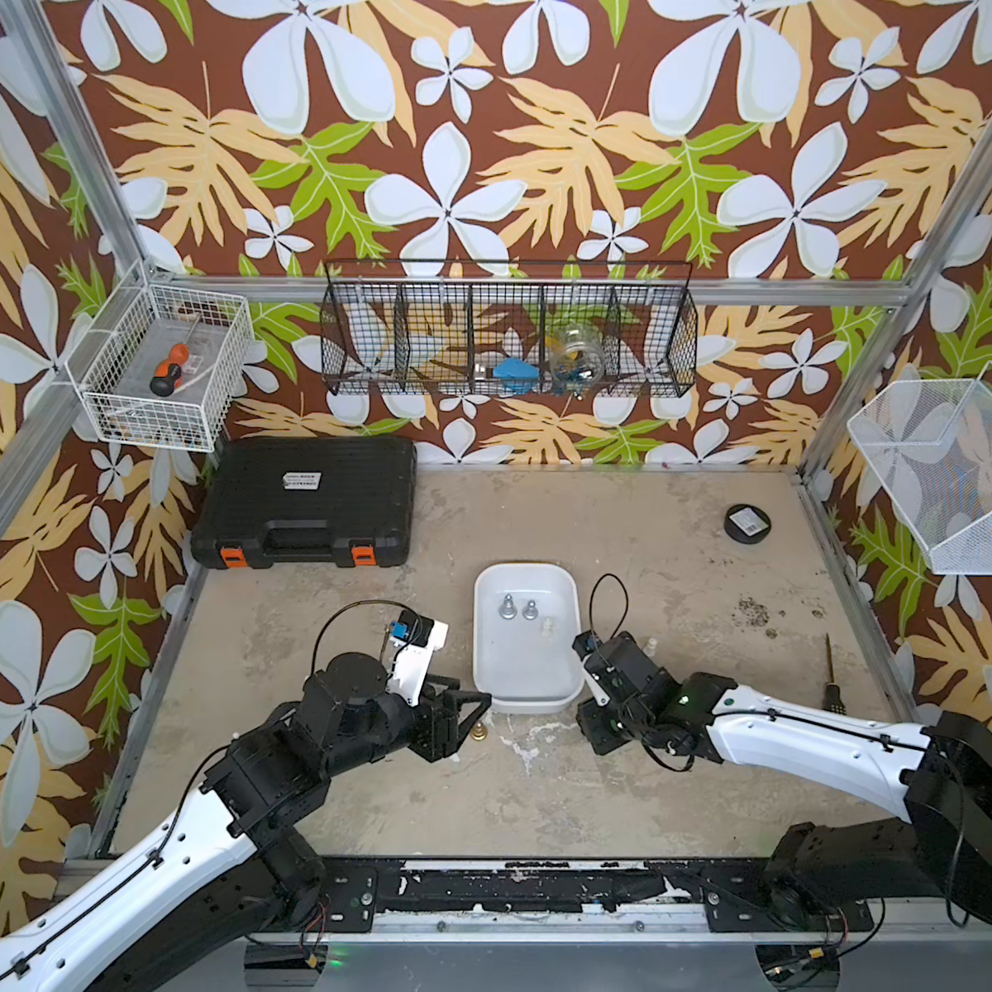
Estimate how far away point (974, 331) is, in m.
0.85
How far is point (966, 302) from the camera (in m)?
0.86
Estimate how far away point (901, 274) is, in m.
0.95
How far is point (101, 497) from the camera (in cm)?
85.9
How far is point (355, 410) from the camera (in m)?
1.17
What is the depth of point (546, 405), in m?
1.16
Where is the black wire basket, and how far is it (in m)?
(437, 326), 0.979 m
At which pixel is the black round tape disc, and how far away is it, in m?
(746, 522), 1.125 m
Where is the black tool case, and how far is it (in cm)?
(262, 501), 110.7 cm
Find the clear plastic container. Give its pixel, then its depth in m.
(577, 357), 1.002 m
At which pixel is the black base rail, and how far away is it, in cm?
(387, 895), 76.6 cm
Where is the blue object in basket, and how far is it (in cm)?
(516, 374), 97.8 cm
